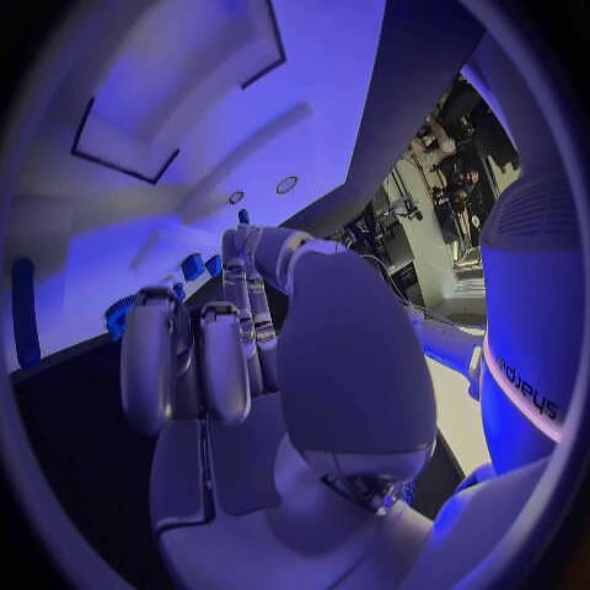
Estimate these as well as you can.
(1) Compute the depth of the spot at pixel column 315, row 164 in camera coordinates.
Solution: About 14.3 cm
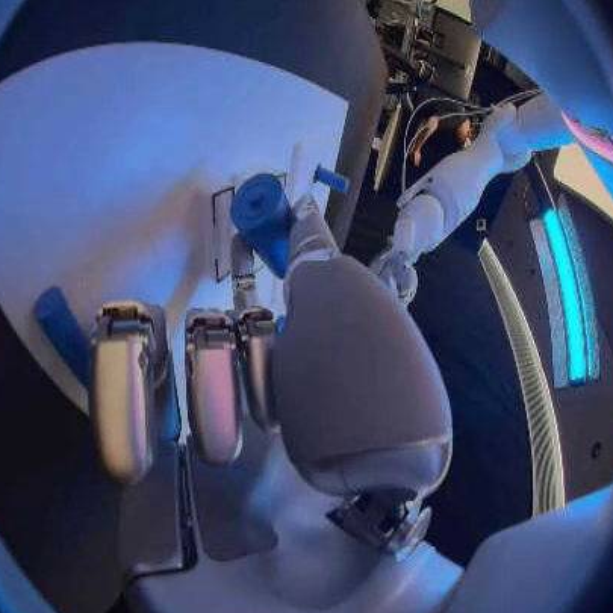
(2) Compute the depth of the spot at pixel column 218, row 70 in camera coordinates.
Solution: About 7.5 cm
